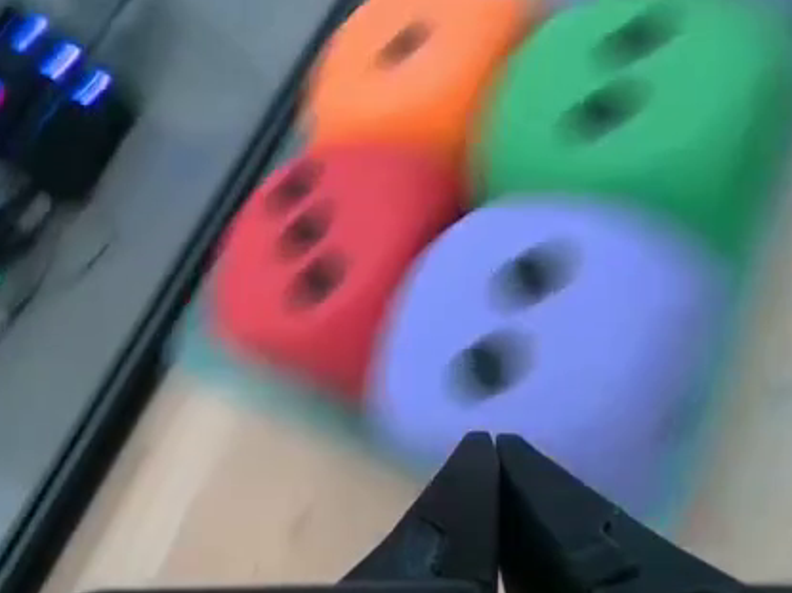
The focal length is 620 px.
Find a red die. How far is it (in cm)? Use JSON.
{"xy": [336, 224], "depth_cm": 20.2}
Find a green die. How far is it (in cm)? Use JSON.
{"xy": [642, 113], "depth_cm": 16.7}
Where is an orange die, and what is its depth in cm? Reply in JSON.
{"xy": [416, 52], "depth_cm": 21.8}
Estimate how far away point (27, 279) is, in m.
2.100
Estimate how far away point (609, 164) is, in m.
0.166
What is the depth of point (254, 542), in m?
0.265
